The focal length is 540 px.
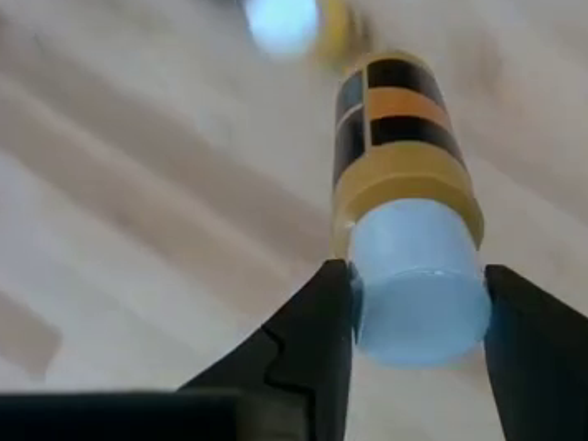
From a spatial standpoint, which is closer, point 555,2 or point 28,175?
point 555,2

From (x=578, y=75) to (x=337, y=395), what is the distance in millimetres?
236

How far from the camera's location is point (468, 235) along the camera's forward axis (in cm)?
10.4

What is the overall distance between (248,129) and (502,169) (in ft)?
0.471

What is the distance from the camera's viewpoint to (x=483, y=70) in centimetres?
26.3

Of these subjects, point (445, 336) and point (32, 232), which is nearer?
point (445, 336)

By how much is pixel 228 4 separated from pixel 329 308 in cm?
25.8

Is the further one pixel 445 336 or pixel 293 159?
pixel 293 159

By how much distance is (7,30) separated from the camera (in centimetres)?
35.1

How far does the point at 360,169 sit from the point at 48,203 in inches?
12.04

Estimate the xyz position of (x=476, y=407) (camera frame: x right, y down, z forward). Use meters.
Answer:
(0.106, 0.108, 0.305)

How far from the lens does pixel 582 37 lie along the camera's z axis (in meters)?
0.244

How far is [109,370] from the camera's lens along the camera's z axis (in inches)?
15.18

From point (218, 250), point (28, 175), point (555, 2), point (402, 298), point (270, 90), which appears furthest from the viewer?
point (28, 175)

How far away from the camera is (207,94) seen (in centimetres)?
31.7

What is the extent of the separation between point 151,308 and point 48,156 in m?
0.115

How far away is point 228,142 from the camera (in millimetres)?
319

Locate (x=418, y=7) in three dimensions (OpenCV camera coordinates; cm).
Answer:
(6.4, -11.0, 26.7)

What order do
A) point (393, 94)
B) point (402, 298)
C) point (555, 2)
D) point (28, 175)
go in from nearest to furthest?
point (402, 298) → point (393, 94) → point (555, 2) → point (28, 175)

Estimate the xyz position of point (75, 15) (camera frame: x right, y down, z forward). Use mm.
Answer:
(-128, -122, 334)

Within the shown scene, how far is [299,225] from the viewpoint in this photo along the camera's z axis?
316 mm

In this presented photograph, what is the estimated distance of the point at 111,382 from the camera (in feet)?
1.270

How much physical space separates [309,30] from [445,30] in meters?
0.103
